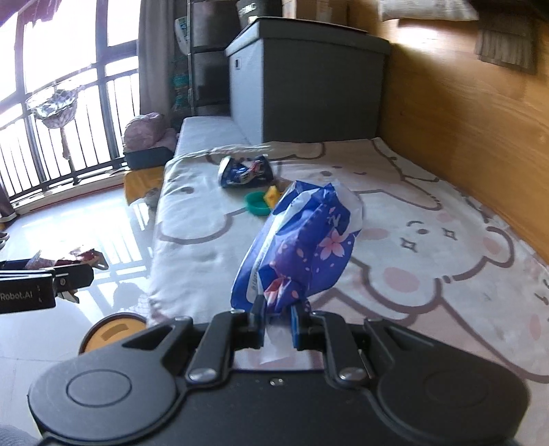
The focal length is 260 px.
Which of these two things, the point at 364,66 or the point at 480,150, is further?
the point at 364,66

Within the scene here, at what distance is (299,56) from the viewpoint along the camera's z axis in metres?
0.486

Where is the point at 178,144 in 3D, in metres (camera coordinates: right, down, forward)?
(-0.328, -0.303, 0.743)

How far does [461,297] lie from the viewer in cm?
25.5

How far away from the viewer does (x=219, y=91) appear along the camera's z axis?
1101mm

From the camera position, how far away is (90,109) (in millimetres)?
1385

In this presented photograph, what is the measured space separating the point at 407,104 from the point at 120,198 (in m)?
1.822

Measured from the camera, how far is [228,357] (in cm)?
6.3

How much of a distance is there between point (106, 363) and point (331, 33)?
681 mm

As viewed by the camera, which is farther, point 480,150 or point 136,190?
point 136,190

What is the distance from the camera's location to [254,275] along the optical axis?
138 millimetres

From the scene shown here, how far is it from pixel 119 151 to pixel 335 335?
221.7 cm

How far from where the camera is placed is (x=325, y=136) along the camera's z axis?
632 millimetres

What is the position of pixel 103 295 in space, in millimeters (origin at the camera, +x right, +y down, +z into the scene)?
(-770, 250, 895)

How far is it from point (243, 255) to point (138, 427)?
283mm

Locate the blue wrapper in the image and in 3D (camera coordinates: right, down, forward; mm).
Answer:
(302, 247), at (11, 5, 132)

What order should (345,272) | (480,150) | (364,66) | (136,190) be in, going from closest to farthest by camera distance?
(345,272) < (480,150) < (364,66) < (136,190)

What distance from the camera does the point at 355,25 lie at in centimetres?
60.1
